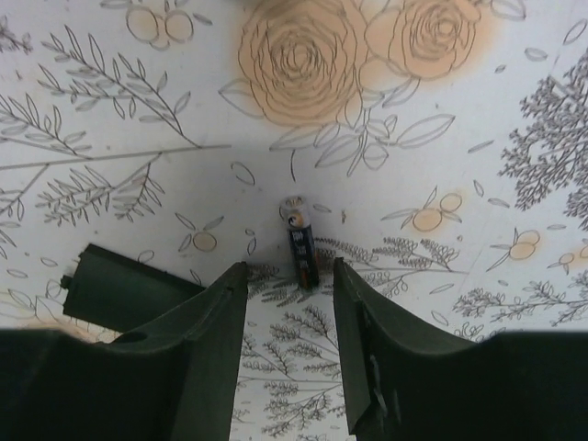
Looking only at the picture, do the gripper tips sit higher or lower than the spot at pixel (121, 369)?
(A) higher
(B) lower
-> A
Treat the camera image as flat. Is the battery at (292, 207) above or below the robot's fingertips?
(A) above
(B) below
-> A
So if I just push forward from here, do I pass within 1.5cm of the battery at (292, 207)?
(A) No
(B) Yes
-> A
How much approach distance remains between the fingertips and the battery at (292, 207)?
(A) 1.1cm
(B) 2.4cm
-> A
